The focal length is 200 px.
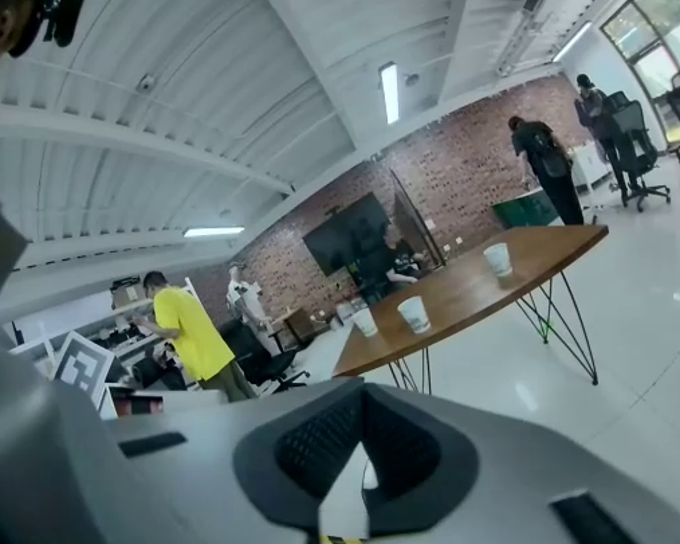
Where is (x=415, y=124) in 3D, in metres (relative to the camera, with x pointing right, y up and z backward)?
(1.314, 2.698, -3.059)

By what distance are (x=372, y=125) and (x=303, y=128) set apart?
4.440ft

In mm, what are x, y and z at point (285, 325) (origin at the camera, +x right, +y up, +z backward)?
(-1193, -1151, -4268)

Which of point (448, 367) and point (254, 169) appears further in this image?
point (254, 169)

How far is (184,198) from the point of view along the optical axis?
246.7 centimetres

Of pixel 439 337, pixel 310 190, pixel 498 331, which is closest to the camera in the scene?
pixel 439 337

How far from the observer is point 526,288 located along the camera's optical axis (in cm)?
41.5

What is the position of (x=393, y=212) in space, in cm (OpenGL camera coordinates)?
(93.0, 104.1, -340.2)

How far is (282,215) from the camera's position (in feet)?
13.068

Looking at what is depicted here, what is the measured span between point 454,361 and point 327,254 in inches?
85.60

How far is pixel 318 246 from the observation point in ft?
9.841

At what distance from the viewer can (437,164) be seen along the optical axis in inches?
120.67

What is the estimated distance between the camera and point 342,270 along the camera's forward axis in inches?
143.28

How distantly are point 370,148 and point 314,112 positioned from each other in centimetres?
141.0

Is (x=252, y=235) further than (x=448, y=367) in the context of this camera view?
Yes

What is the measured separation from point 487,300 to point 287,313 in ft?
13.742

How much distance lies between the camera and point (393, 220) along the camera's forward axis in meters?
3.422

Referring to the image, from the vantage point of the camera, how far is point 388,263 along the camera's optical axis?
222.6 cm

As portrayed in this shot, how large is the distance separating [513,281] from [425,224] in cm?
182.2

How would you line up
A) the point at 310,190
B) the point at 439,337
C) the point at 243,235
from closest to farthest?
the point at 439,337, the point at 310,190, the point at 243,235

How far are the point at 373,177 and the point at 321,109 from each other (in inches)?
59.02

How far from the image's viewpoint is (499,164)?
2740 millimetres

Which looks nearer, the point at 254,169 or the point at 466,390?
the point at 466,390
